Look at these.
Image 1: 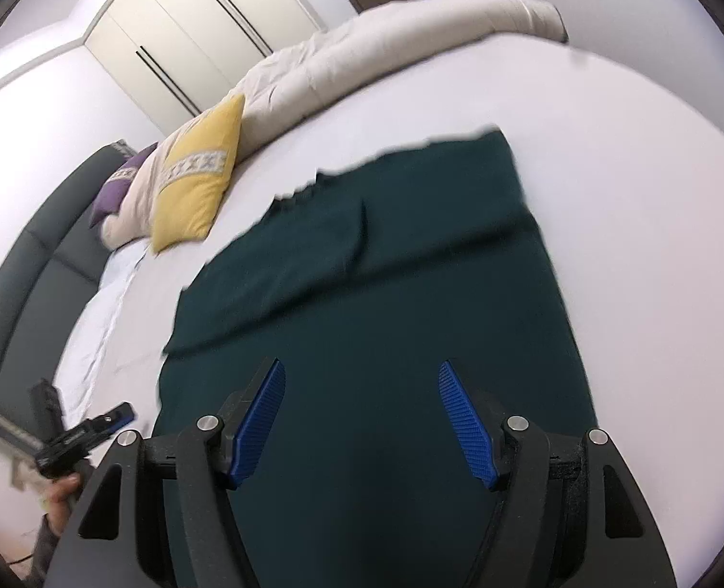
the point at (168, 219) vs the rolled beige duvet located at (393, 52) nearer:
rolled beige duvet located at (393, 52)
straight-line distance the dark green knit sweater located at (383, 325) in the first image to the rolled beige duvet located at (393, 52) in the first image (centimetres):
72
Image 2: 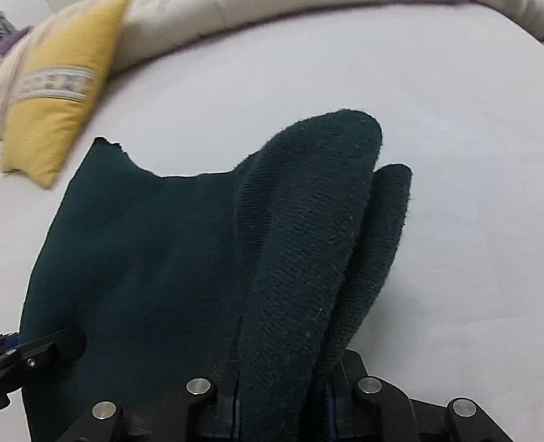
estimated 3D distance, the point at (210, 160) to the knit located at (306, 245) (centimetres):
29
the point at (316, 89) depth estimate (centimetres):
37
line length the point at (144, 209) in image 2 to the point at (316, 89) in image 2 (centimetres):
26
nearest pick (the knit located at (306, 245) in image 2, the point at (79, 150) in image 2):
knit located at (306, 245) in image 2
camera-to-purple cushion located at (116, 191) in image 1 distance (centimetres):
99
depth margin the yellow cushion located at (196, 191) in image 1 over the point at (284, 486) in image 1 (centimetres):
48
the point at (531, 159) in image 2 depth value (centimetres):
22
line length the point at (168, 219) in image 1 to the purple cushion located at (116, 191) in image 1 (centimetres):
69
